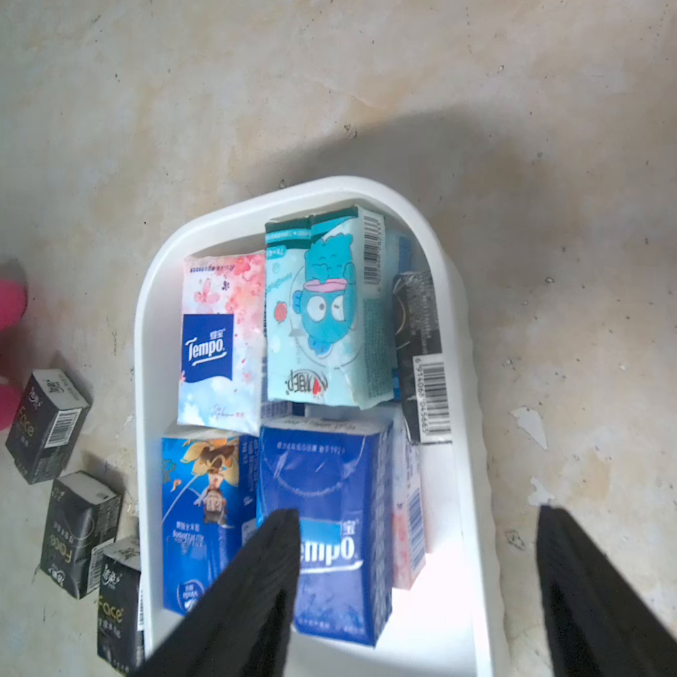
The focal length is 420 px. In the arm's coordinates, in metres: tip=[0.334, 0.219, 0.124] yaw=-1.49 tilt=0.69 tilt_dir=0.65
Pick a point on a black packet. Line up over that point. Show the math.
Black packet: pixel (51, 413)
Spot straight below the gripper: (461, 474)
Gap right in the picture ~ -0.310 m
Gap up in the picture ~ -0.008 m (measured in the arm's xy plane; from this camera angle, the point appears above the landing spot)
Picture right, in the arm's axes = (cos(yaw), sin(yaw)) = (cos(-1.49), sin(-1.49)) = (0.081, -0.997)
Picture up, in the arm's axes = (-sin(yaw), cos(yaw)) = (0.997, 0.081)
Move = gap right * picture right + gap up * picture up = -0.310 * (0.081, -0.997) + (-0.008) * (0.997, 0.081) = (-0.033, 0.308) m
New position = tip + move = (0.334, 0.219) + (-0.033, 0.308) = (0.301, 0.527) m
Length of the move = sqrt((-0.033)**2 + 0.308**2) = 0.310 m
Lined up before moving (within 0.02 m)? 0.310 >= 0.02, so no
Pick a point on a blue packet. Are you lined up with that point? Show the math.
Blue packet: pixel (326, 462)
Spot straight below the gripper: (461, 474)
Gap right in the picture ~ -0.053 m
Gap up in the picture ~ -0.003 m
Picture right, in the arm's axes = (cos(yaw), sin(yaw)) = (cos(-1.49), sin(-1.49)) = (0.081, -0.997)
Picture up, in the arm's axes = (-sin(yaw), cos(yaw)) = (0.997, 0.081)
Move = gap right * picture right + gap up * picture up = -0.053 * (0.081, -0.997) + (-0.003) * (0.997, 0.081) = (-0.007, 0.053) m
New position = tip + move = (0.334, 0.219) + (-0.007, 0.053) = (0.327, 0.272) m
Length of the move = sqrt((-0.007)**2 + 0.053**2) = 0.053 m
Lined up (within 0.02 m)? 0.053 >= 0.02, so no
